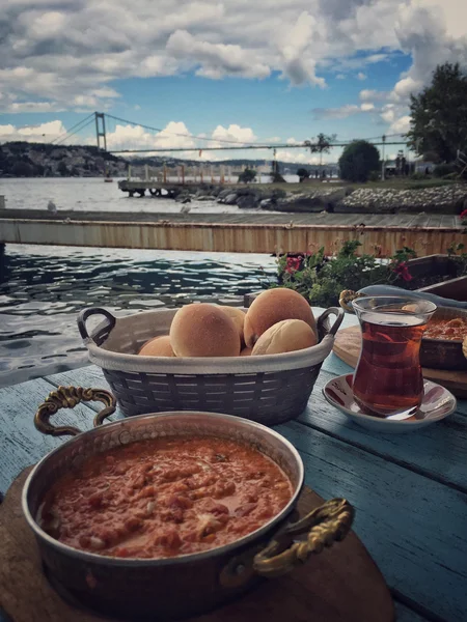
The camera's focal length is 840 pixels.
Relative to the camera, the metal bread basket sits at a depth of 72 centimeters.
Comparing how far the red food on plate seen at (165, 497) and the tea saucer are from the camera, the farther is the tea saucer.
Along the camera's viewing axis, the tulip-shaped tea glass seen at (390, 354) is 72 centimeters out.
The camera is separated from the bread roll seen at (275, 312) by 79 centimeters.
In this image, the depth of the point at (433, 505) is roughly 63 centimeters.
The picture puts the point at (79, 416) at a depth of 79 centimeters.
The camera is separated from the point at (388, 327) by 72 centimeters.
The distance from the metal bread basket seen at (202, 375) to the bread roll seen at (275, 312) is 11 centimeters.
